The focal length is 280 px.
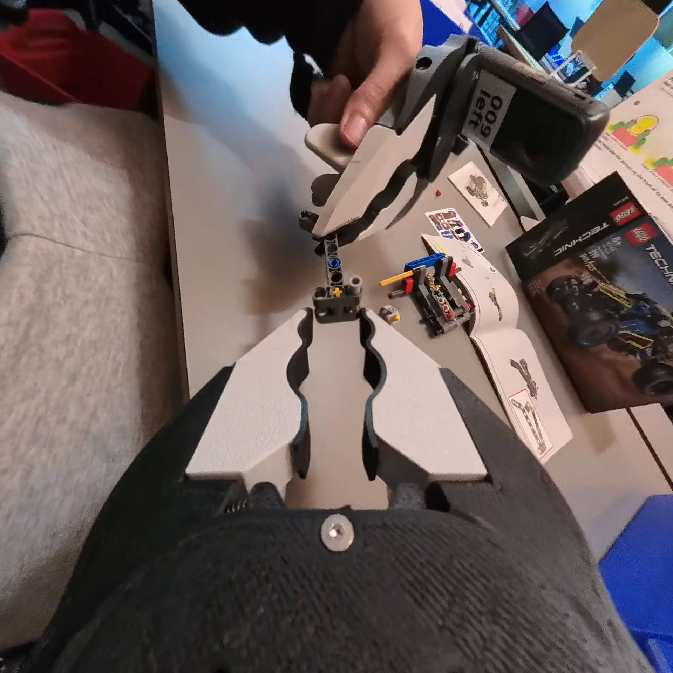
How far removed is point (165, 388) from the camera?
7.96 inches

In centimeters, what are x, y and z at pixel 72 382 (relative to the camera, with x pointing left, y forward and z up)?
(16.1, 17.2, -2.8)

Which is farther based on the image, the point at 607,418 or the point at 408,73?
the point at 607,418

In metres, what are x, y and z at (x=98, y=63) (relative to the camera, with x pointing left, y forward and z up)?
(0.675, 0.801, 0.774)

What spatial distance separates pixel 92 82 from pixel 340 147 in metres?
1.140

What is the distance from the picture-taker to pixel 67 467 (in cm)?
16.0

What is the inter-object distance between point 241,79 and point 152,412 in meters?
0.316

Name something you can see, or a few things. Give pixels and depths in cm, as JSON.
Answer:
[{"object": "dark grey connector block", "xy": [335, 304], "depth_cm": 13.1}, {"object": "partly built chassis", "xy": [434, 291], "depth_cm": 26.2}, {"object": "open instruction booklet", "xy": [510, 364], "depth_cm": 30.4}, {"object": "pale grey table", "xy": [225, 203], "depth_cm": 20.7}, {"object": "grey liftarm beam", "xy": [331, 262], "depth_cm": 14.0}, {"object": "sticker sheet", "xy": [451, 226], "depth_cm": 38.0}]

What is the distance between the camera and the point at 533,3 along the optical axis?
13.179 ft

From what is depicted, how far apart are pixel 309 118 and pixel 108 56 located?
3.546ft

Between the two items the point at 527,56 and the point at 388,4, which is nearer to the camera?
the point at 388,4

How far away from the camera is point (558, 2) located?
403.7cm

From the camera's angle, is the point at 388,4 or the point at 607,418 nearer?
the point at 388,4

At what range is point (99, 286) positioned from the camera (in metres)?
0.201

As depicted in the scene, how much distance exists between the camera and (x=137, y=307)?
0.211 meters

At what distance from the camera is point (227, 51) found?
0.283 metres

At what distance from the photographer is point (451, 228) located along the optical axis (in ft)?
1.239

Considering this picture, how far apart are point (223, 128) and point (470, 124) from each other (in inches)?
7.70
